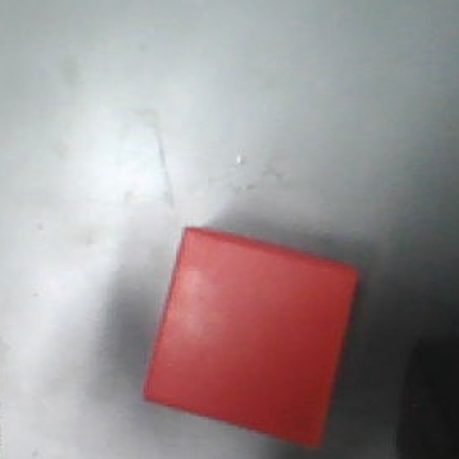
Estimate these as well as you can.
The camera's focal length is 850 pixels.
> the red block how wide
3.5 centimeters
